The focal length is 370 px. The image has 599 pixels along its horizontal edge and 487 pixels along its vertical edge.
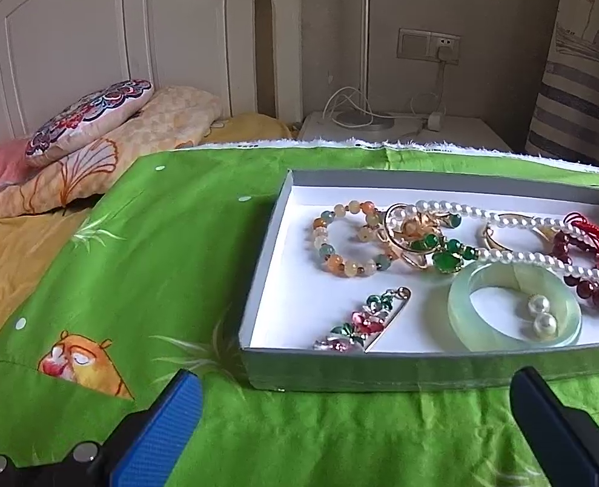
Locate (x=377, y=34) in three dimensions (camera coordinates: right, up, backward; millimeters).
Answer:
(187, 566, -880)

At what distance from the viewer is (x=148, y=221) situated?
0.979 feet

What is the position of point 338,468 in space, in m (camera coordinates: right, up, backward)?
(0.013, -0.091, -0.131)

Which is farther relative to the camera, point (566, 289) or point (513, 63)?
point (513, 63)

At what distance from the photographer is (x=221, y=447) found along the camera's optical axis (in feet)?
0.465

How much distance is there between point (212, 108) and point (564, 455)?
1.001m

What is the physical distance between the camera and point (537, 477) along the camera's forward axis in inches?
4.34

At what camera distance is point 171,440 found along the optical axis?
0.088 m

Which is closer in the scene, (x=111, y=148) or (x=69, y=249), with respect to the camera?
(x=69, y=249)

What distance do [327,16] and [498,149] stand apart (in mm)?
563

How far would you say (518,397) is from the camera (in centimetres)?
9.1

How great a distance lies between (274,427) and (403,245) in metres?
0.126

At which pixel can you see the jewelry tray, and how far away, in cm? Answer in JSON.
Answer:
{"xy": [419, 373], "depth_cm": 14.6}

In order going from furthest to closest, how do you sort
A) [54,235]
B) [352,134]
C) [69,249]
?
[352,134] → [54,235] → [69,249]

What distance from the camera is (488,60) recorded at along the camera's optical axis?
33.93 inches

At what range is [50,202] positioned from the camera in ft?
2.296

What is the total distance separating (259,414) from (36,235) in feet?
2.423

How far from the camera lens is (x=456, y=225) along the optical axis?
0.257 meters
